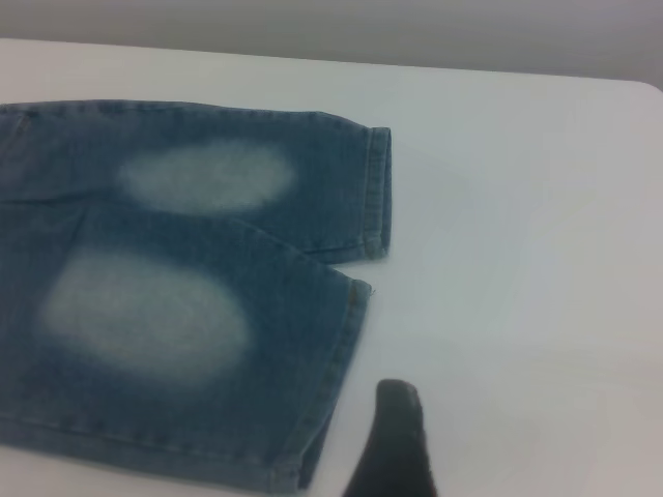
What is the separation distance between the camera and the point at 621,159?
59.9 centimetres

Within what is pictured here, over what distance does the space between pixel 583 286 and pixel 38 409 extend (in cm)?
42.2

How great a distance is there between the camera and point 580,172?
0.590m

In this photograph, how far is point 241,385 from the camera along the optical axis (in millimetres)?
459

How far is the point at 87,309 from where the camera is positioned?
0.503 meters

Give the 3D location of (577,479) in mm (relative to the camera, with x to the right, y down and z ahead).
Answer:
(164, 148, 413)

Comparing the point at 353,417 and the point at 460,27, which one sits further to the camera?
the point at 460,27

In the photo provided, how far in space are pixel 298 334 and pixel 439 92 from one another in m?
0.331

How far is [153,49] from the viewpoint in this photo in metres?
0.733

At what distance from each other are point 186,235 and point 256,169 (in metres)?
0.101

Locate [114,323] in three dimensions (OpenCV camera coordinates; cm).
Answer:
(-16.4, 5.5, 49.4)

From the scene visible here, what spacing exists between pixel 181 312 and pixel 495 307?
9.73 inches

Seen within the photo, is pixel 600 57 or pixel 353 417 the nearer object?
pixel 353 417

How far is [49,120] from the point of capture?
0.651 meters

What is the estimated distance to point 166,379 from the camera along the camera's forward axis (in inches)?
18.22

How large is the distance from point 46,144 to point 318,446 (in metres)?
0.413

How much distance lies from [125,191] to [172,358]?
0.191 m

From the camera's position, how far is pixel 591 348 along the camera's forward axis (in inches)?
18.60

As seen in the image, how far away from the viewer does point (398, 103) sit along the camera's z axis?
661 millimetres

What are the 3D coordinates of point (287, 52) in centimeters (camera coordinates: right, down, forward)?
(-4.7, -25.2, 79.4)

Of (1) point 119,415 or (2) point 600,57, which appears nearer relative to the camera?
(1) point 119,415
